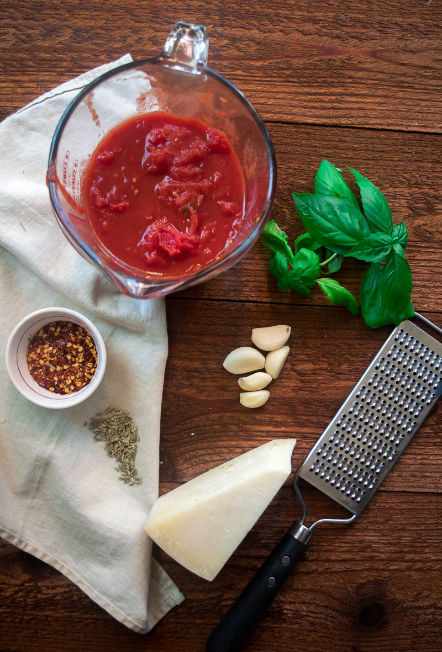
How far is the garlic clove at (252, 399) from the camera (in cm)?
69.4
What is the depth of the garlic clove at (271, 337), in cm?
69.3
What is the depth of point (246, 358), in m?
0.692
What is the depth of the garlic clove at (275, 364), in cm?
69.5
